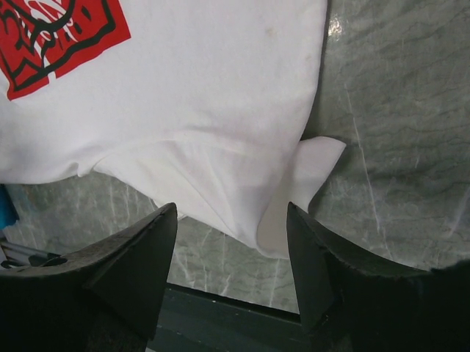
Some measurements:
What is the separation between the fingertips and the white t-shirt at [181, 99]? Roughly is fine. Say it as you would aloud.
eleven centimetres
